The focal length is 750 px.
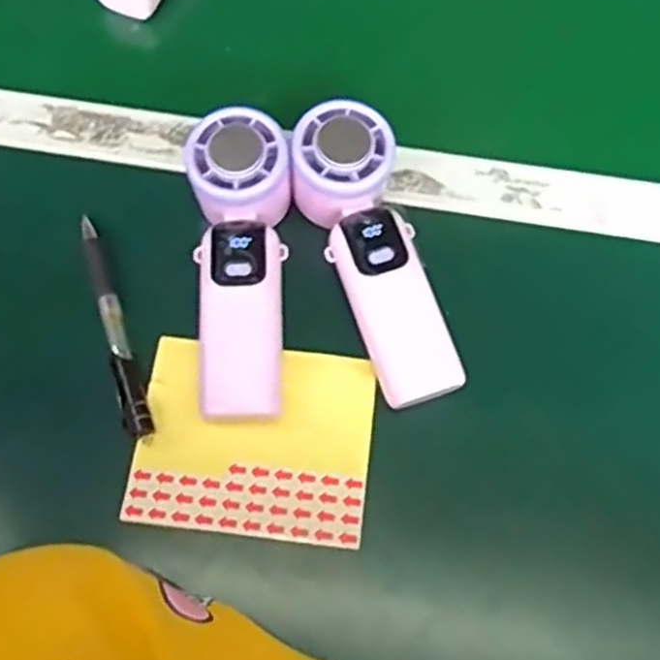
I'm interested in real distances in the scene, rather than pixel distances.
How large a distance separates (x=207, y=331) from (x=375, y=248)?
99 mm

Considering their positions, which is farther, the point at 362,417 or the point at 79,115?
the point at 79,115

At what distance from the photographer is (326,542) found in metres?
0.376

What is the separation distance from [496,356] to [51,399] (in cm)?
32.0

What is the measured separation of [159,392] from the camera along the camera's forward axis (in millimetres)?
401

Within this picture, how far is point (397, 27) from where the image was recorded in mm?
823

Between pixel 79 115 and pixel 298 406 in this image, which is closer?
pixel 298 406

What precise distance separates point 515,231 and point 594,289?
5.9cm

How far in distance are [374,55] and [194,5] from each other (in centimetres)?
34.0

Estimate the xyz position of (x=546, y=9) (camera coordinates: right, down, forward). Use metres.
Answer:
(0.230, -0.341, 0.797)

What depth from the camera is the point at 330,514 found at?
38.1 cm

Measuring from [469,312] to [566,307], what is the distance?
0.060 metres

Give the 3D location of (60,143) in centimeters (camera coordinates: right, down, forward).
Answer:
(-17.0, -11.7, 47.0)

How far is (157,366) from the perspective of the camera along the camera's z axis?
408 millimetres

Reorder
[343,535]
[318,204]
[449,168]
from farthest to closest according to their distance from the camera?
[449,168] > [318,204] > [343,535]

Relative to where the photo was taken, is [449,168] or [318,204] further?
[449,168]

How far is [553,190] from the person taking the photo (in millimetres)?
455

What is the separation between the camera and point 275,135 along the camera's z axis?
16.00 inches

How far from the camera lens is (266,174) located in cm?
39.9

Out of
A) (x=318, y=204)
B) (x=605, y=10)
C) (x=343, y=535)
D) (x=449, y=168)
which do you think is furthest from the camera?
(x=605, y=10)

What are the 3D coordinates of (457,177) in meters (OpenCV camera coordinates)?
(0.078, -0.093, 0.462)

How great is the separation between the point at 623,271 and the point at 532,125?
1.547ft

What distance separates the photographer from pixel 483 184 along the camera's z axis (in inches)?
18.04
